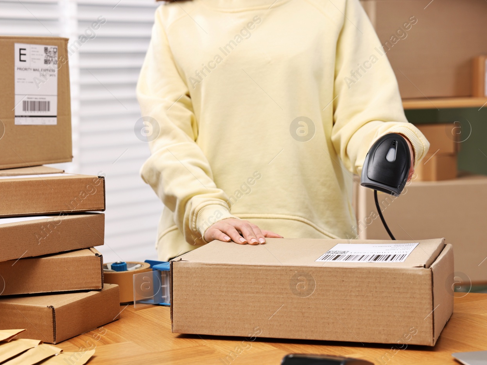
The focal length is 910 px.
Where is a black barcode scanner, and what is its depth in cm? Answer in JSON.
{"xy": [387, 169], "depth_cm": 123.9}
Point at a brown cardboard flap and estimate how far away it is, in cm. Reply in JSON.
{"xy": [303, 252], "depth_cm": 120.7}
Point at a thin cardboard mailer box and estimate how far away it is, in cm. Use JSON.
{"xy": [316, 291], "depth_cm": 114.2}
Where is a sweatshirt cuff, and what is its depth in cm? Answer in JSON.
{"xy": [413, 141], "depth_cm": 133.7}
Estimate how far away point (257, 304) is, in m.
1.166
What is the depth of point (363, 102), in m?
1.583
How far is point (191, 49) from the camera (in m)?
1.641
